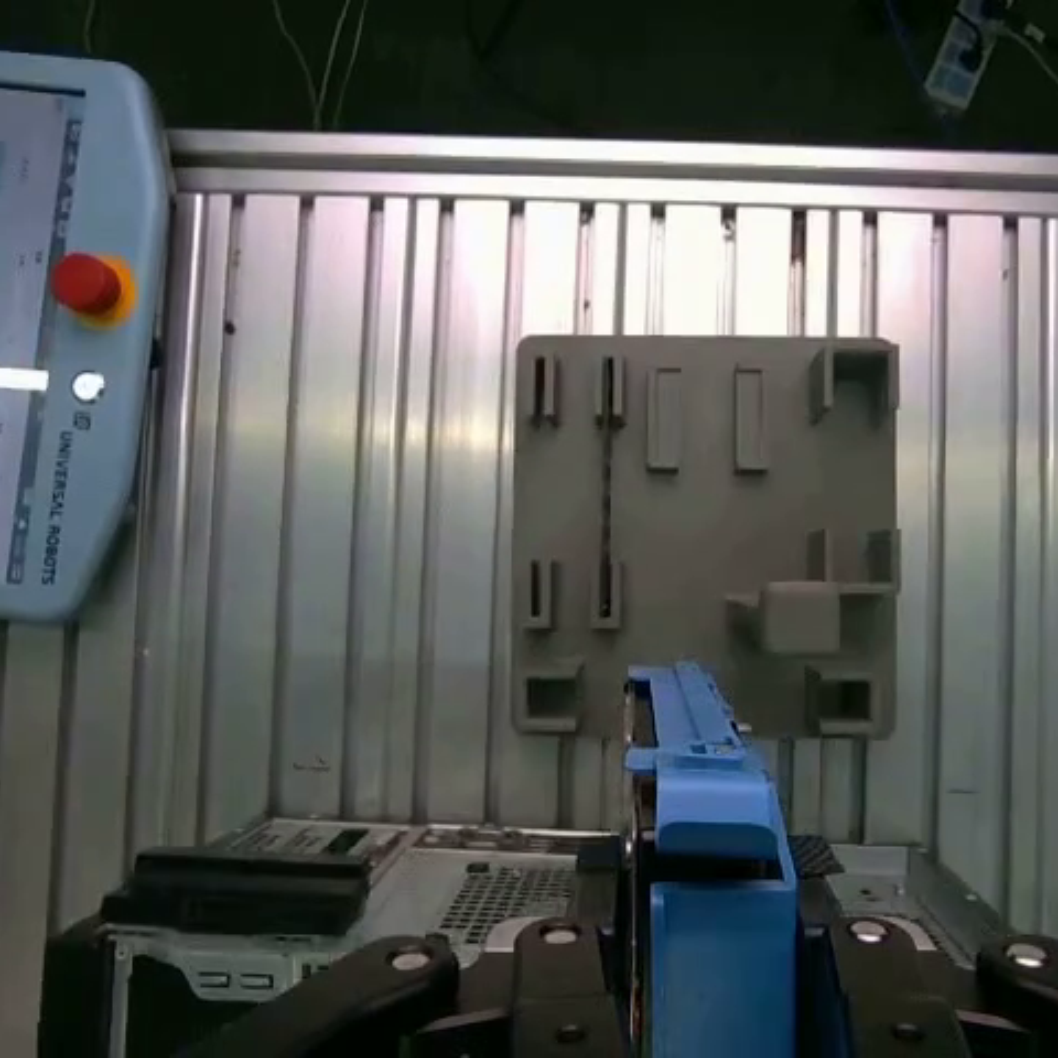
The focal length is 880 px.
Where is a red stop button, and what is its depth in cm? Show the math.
Pixel: (84, 281)
Edges: (85, 254), (85, 314)
Span in pixels = 314 - 254 = 60 px
Actual span ≈ 2.9 cm
Depth = focal length · actual span / span in pixels = 880 · 2.9 / 60 = 42.5 cm
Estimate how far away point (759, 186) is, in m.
0.492
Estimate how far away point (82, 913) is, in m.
0.476
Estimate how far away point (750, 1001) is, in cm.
12.4
